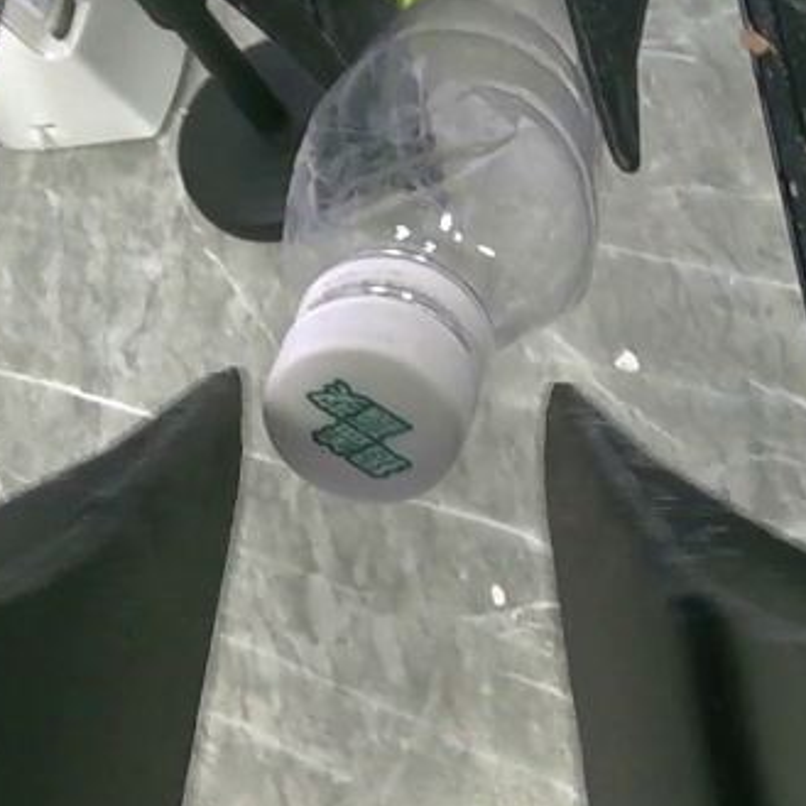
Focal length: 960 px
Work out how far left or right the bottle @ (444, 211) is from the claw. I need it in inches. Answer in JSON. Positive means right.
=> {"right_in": 0.3}
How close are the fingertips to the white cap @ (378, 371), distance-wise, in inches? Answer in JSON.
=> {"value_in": 0.8}
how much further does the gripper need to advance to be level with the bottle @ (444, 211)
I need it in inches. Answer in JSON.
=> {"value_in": 1.0}
